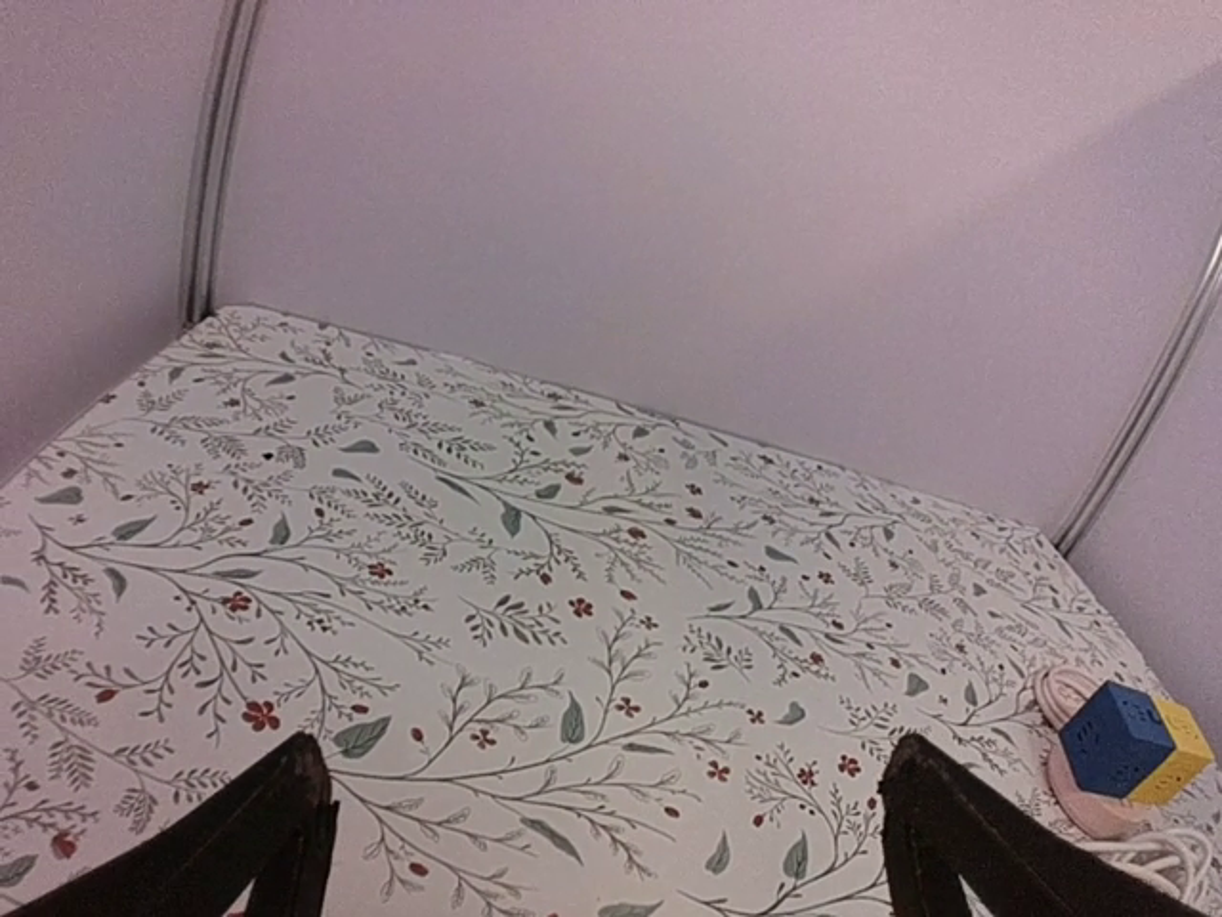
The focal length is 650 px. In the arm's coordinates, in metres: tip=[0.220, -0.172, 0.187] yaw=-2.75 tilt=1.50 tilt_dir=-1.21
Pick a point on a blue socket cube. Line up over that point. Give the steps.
Blue socket cube: pixel (1117, 740)
Going straight down, the gripper lands: below the picture
Offset right in the picture ~ 0.403 m
Offset up in the picture ~ 0.122 m
Picture right, in the arm's axes = (cos(yaw), sin(yaw)) = (cos(-2.75), sin(-2.75)) = (-0.924, -0.382)
Picture up, in the arm's axes = (-sin(yaw), cos(yaw)) = (0.382, -0.924)
Move = offset right * picture right + offset up * picture up = 0.403 * (-0.924, -0.382) + 0.122 * (0.382, -0.924) = (-0.326, -0.267) m
Target = tip + move = (0.220, -0.172) + (-0.326, -0.267) = (-0.106, -0.439) m
Length of the move = sqrt((-0.326)**2 + (-0.267)**2) = 0.421 m
Lined up already (within 0.02 m)? 0.421 >= 0.02, so no
